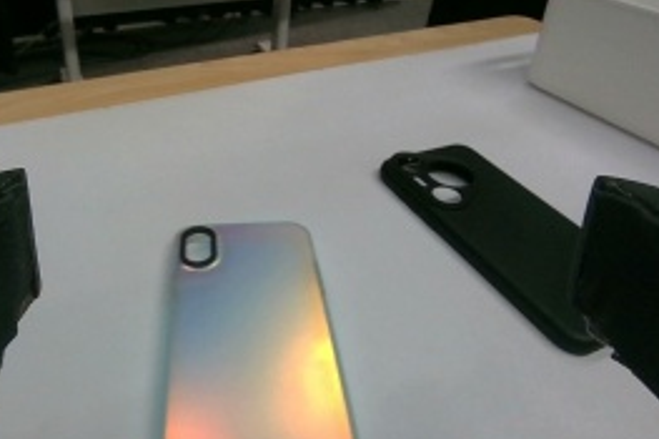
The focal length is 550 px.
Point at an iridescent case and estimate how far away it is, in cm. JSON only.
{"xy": [259, 410], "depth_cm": 22.0}
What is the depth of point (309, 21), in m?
2.405
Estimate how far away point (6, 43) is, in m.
1.572
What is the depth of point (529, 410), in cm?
22.7
